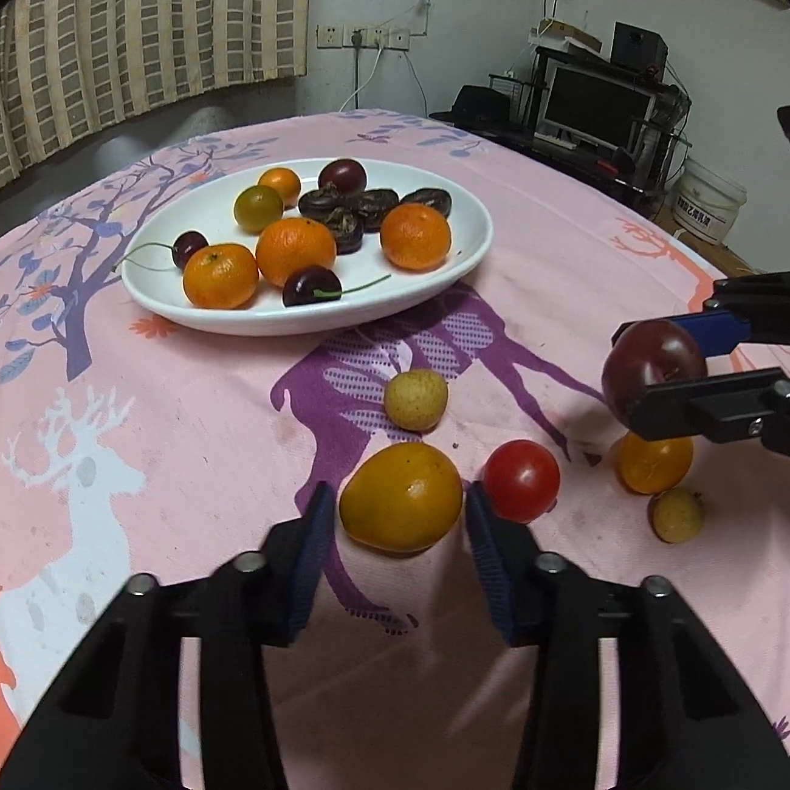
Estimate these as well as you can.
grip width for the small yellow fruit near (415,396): 1.0 in.
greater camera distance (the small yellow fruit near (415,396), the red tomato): The small yellow fruit.
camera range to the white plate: 10.1 in.
